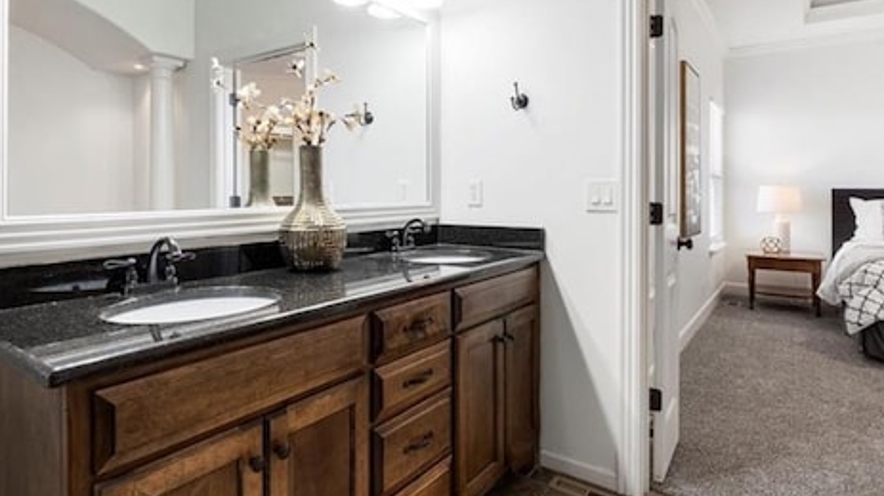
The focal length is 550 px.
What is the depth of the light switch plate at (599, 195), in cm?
210.0
